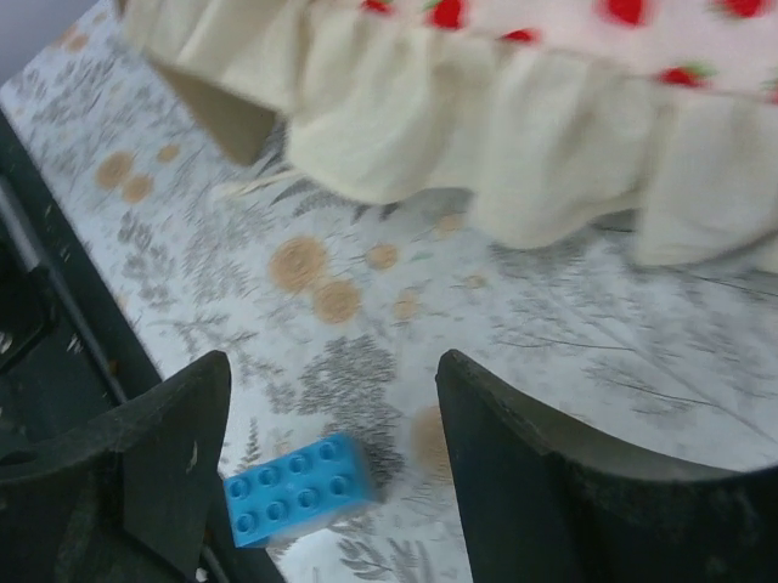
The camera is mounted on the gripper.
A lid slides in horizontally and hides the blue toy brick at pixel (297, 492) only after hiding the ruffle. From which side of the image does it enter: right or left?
right

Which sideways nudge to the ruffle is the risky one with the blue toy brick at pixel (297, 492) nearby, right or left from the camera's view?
left

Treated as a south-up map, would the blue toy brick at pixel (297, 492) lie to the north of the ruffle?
yes

